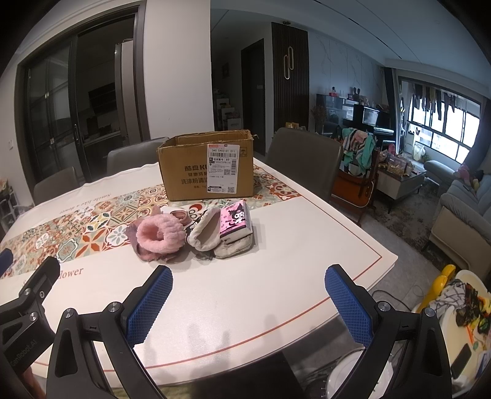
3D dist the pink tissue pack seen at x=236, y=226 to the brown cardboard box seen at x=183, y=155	226 mm
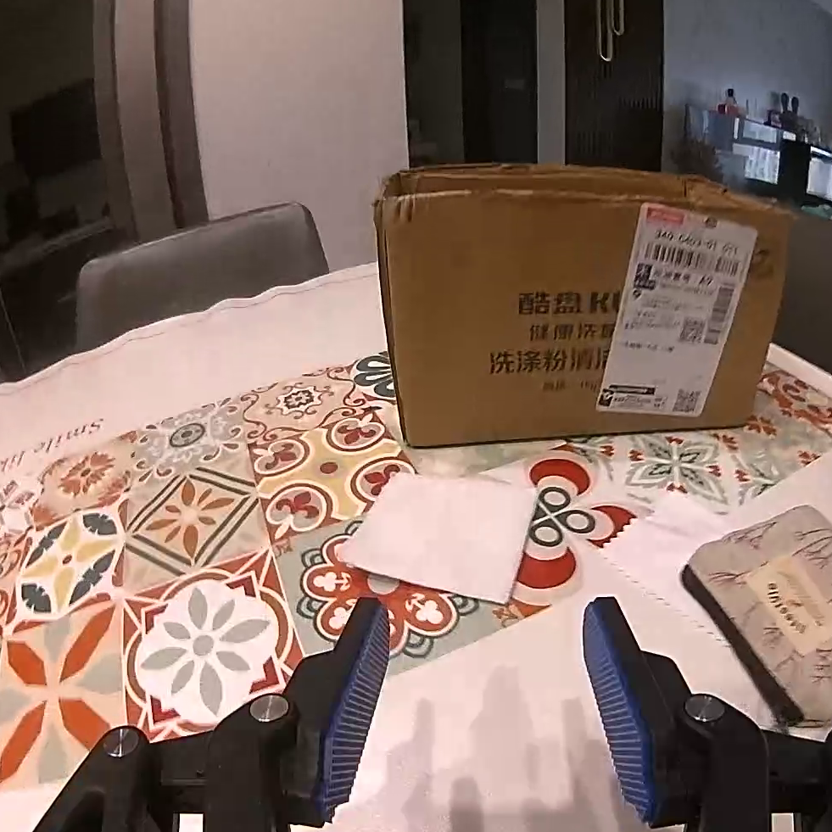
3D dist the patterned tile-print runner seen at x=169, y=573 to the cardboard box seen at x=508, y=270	233 mm
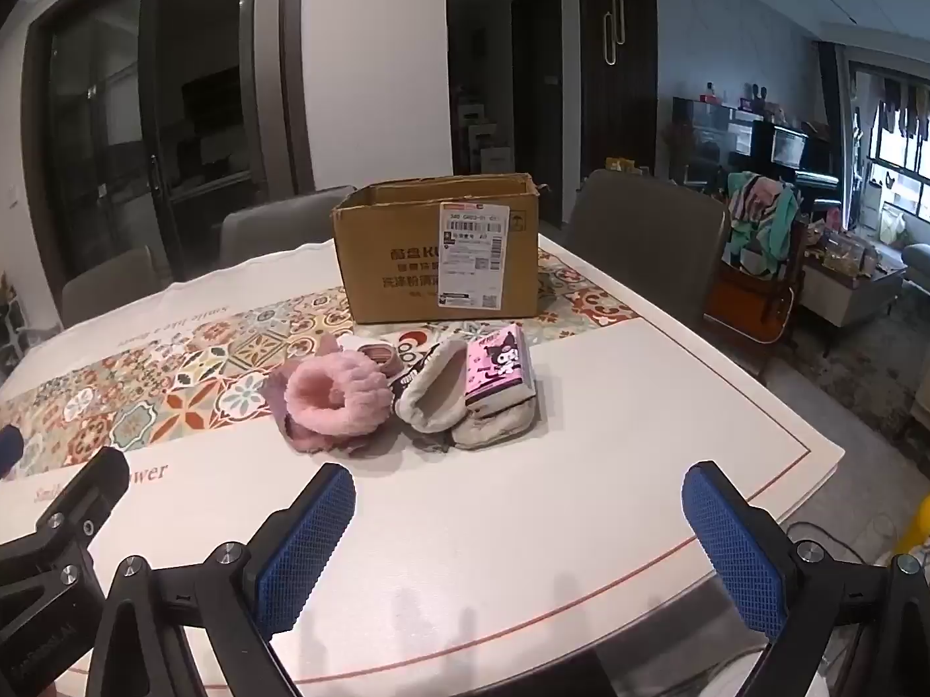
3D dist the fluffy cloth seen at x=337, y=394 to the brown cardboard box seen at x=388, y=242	198 mm
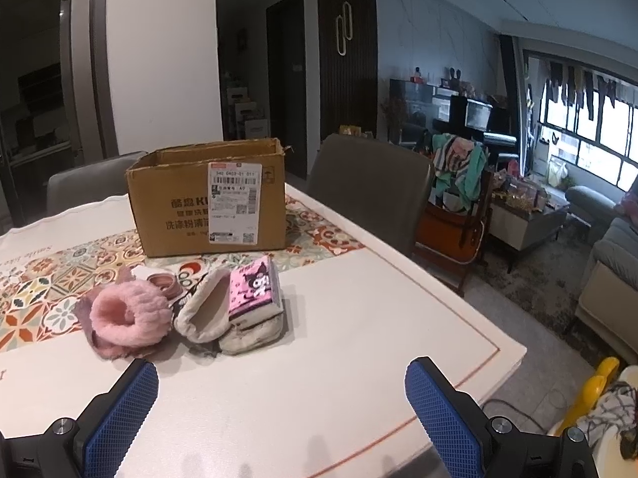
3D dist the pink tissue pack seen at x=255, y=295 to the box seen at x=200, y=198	190 mm
